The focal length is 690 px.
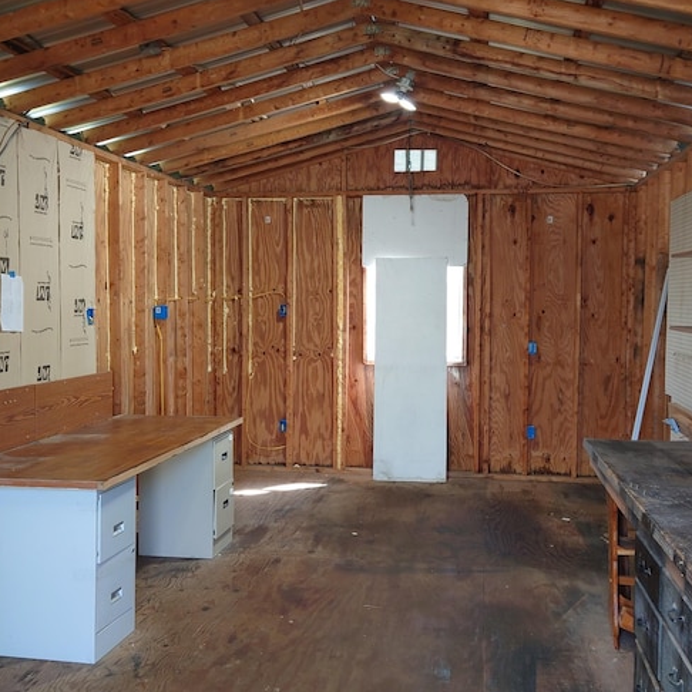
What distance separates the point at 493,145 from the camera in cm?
606

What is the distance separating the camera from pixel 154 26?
135 inches

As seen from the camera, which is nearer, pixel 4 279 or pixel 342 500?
pixel 4 279

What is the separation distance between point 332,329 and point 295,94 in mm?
2363

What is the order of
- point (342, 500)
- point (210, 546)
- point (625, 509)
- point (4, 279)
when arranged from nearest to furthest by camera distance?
point (625, 509) < point (4, 279) < point (210, 546) < point (342, 500)

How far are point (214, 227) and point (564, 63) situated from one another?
380 cm

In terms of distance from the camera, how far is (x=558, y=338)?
20.5 ft

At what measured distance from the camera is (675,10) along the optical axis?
2.80m

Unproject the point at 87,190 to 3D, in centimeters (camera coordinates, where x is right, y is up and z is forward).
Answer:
(-168, 102, 452)

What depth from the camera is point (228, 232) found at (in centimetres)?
674

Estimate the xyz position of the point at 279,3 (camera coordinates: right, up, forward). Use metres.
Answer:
(-0.36, 1.84, 3.68)

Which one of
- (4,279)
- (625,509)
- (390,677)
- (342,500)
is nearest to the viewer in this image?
(625,509)

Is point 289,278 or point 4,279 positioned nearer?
point 4,279

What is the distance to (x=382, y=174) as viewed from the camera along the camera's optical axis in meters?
6.47

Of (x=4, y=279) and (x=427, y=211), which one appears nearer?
(x=4, y=279)

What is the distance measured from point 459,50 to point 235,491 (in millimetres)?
3892

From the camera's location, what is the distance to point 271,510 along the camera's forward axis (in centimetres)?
546

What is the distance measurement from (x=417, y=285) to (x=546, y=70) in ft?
8.44

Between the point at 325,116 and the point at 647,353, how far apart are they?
320 centimetres

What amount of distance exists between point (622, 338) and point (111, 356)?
430cm

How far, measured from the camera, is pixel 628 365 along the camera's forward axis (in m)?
6.08

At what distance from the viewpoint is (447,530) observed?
496cm

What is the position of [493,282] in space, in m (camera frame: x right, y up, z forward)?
(1.36, 0.58, 6.30)
